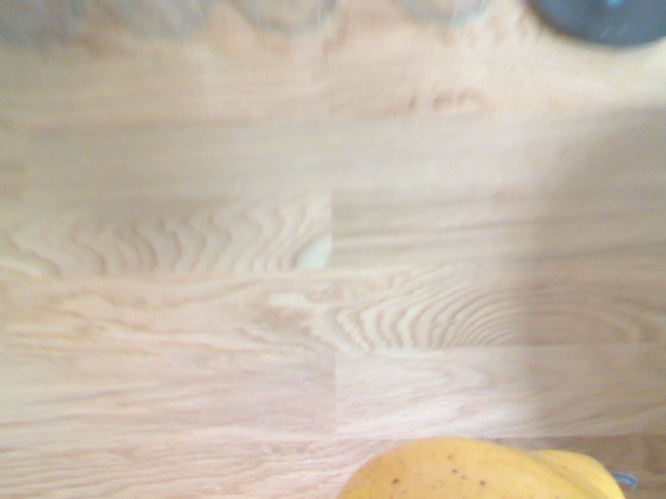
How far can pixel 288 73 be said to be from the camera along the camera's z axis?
0.404 meters

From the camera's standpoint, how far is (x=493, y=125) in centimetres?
39.1

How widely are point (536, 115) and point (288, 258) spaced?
0.578ft

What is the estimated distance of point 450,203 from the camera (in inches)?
14.95

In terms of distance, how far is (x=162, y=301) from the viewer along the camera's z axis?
372 millimetres

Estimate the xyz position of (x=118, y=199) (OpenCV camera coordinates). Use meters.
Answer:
(-0.131, -0.032, 0.388)

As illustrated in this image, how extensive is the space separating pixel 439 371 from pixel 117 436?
0.603 feet

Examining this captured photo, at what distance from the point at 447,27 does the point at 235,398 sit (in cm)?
26.6

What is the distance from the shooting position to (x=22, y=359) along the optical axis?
367mm

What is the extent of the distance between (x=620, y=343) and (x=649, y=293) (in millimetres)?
34

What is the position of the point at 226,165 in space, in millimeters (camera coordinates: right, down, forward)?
(-66, -53, 391)

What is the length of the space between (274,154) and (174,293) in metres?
0.104

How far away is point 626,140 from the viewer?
1.272 ft

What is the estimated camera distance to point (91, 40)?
414 millimetres

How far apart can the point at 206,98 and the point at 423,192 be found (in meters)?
0.150

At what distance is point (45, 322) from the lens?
37.1 cm

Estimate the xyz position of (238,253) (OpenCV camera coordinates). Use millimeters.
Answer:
(-56, 1, 377)

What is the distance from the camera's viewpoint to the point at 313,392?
35.5cm
